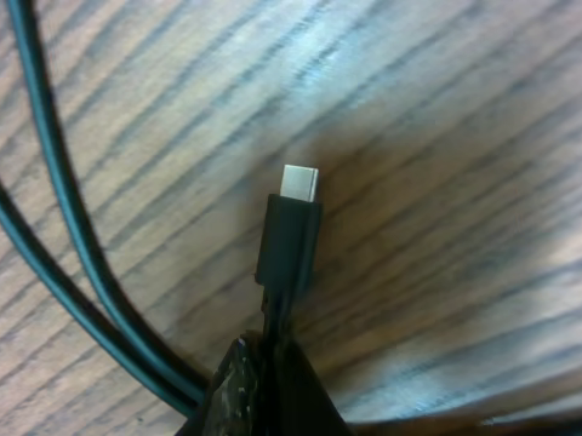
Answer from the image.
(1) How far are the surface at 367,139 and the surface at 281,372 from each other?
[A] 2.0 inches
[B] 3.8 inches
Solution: [A] 2.0 inches
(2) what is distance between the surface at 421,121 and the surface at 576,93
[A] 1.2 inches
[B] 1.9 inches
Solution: [A] 1.2 inches
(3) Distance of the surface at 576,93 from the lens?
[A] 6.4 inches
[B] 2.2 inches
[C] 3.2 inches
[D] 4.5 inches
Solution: [C] 3.2 inches
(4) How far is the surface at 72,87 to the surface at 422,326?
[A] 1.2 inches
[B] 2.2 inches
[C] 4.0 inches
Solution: [C] 4.0 inches
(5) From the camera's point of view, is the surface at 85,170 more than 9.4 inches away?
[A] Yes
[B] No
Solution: [B] No
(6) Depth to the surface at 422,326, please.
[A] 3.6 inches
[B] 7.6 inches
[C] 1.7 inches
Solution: [A] 3.6 inches
